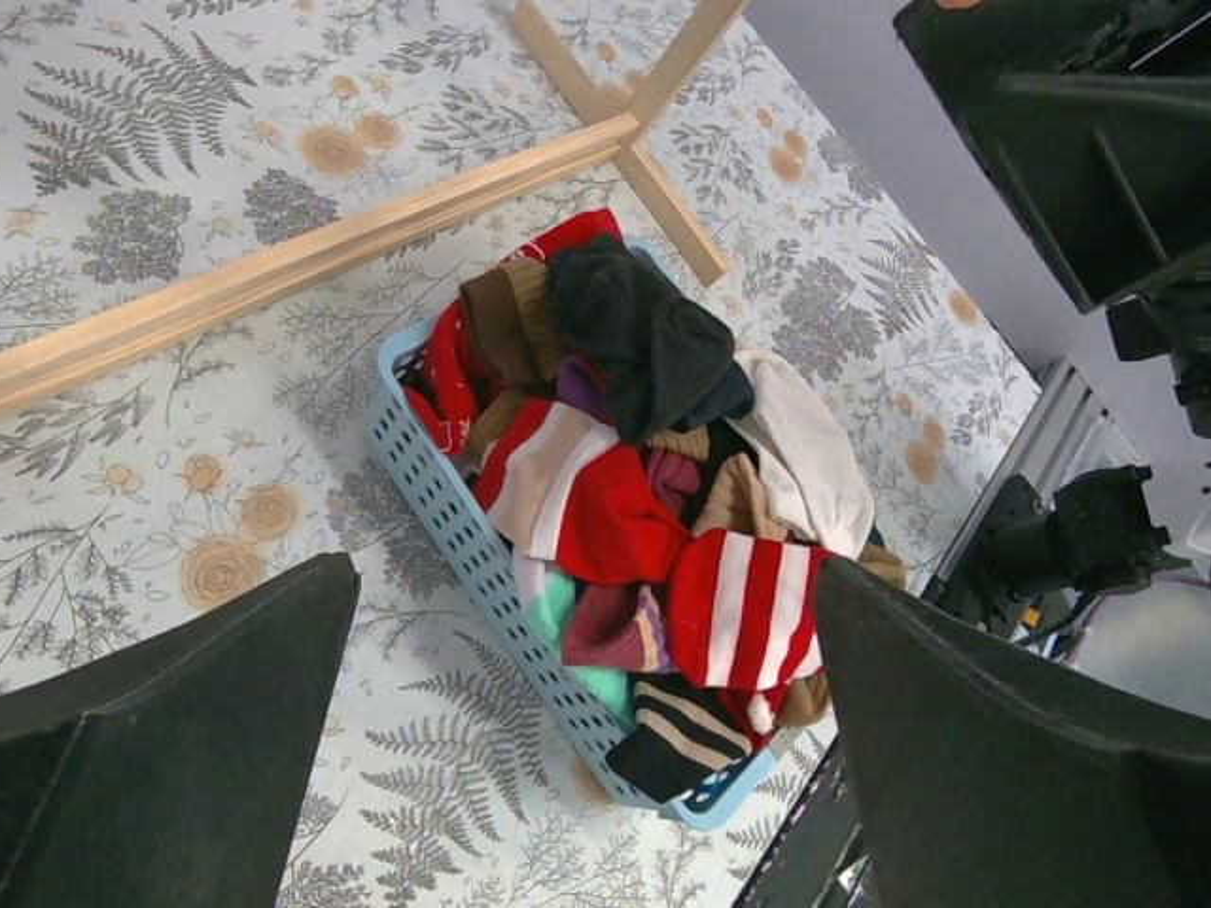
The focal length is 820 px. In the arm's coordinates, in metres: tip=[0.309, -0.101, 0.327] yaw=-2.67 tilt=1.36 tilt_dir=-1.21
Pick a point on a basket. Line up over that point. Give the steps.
Basket: at (426, 477)
Going straight down, the gripper lands at: (304, 754)
Gap right in the image ≈ 0.034 m
Gap up in the image ≈ 0.135 m
Image right, in the arm's axes = (cos(yaw), sin(yaw)) = (cos(-2.67), sin(-2.67)) = (-0.891, -0.454)
Image up, in the arm's axes = (-sin(yaw), cos(yaw)) = (0.454, -0.891)
Move = gap right · image right + gap up · image up = 0.034 · (-0.891, -0.454) + 0.135 · (0.454, -0.891) = (0.031, -0.136) m
Goal = tip + move = (0.309, -0.101) + (0.031, -0.136) = (0.340, -0.237) m
Distance to move = √(0.031² + (-0.136)²) = 0.139 m
Lined up to begin with (within 0.02 m)? 0.139 ≥ 0.02, so no
